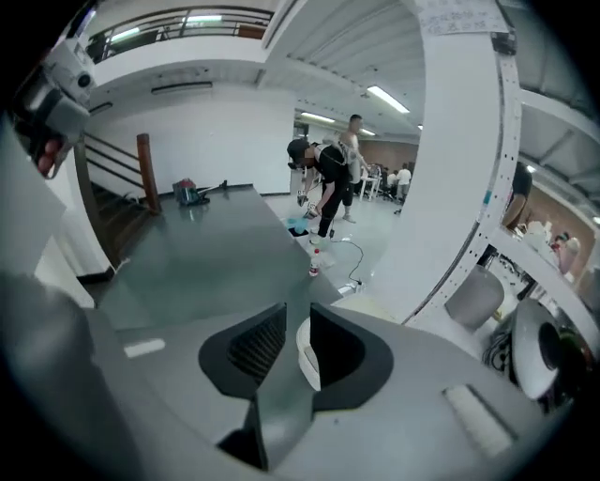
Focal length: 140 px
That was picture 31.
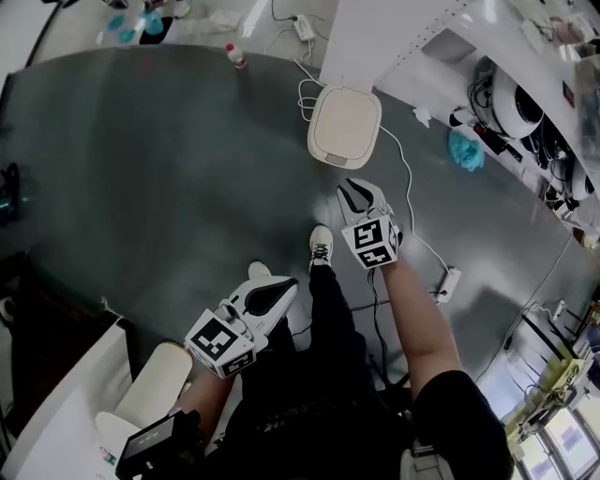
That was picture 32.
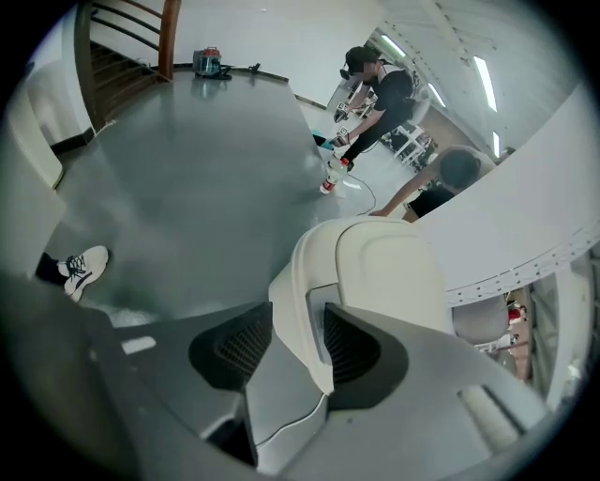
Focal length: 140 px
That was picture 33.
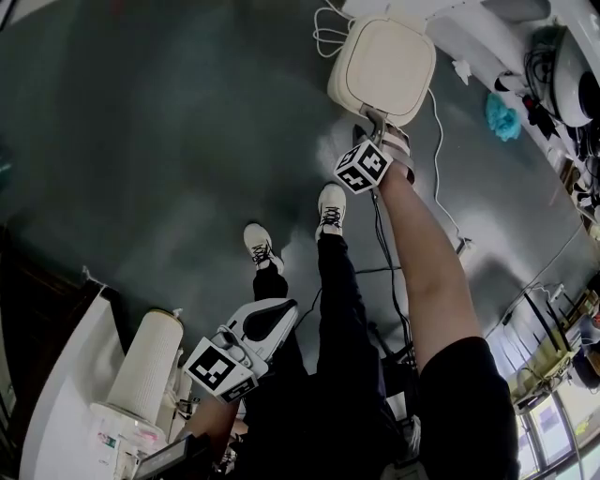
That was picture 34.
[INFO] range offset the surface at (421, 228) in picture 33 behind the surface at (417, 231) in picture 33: 0.13 meters.
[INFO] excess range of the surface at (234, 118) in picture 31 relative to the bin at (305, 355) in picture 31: 2.29 meters.
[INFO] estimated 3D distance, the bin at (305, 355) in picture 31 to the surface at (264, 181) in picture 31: 4.00 meters.
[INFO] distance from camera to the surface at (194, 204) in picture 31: 2.36 meters.
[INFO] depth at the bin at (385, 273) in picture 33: 0.14 meters.
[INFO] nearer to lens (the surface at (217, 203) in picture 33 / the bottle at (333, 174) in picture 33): The surface at (217, 203) in picture 33.
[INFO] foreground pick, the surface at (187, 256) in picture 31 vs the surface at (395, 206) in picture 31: The surface at (187, 256) in picture 31.
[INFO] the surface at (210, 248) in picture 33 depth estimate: 0.46 meters.
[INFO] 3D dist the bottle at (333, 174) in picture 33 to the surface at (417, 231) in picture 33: 0.59 meters.
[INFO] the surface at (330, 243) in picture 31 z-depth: 2.07 meters.
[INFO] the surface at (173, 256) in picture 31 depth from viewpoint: 1.08 meters.
